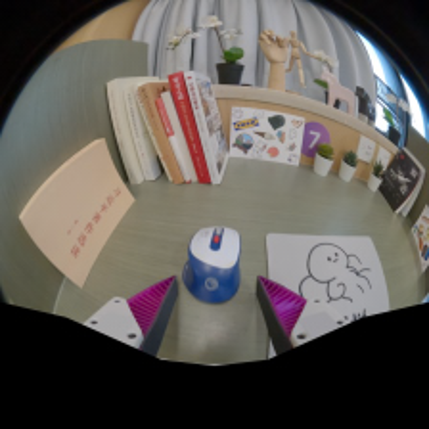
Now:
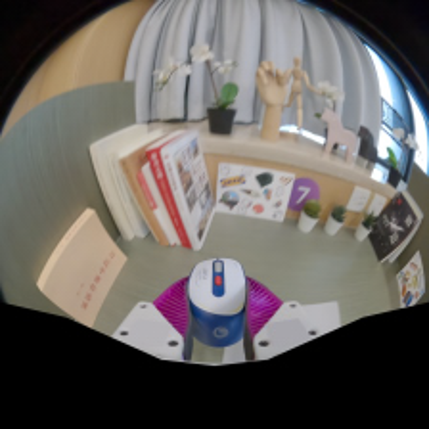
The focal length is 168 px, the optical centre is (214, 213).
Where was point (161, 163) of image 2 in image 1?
[184, 83]
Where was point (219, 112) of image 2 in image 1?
[228, 65]
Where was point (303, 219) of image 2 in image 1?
[318, 160]
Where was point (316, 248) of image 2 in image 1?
[336, 188]
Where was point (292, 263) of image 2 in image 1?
[317, 198]
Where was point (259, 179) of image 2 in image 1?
[272, 121]
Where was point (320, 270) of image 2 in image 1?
[345, 207]
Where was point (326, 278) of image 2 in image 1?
[352, 214]
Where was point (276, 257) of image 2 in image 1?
[300, 192]
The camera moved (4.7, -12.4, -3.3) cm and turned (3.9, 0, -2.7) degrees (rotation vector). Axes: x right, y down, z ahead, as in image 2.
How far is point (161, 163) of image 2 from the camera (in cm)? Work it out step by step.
Match in image 1: (184, 83)
Lens distortion: too large to triangulate
Estimated depth ≈ 26.8 cm
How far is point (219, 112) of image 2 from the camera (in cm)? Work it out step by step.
Match in image 1: (228, 65)
Lens distortion: too large to triangulate
Estimated depth ≈ 39.3 cm
